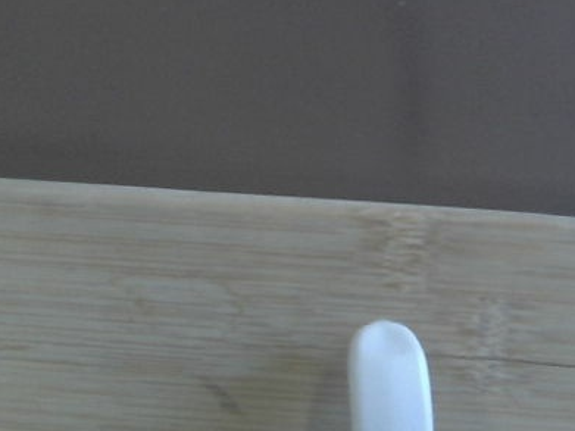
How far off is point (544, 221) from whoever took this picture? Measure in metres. Roughly 0.154 metres.
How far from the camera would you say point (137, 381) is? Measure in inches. Roughly 6.5 inches from the viewpoint.
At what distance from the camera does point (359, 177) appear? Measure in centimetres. That's 17.3 centimetres.
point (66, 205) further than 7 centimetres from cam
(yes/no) Yes
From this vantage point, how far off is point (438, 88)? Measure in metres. 0.169 metres or so.
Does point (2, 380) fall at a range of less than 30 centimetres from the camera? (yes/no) Yes
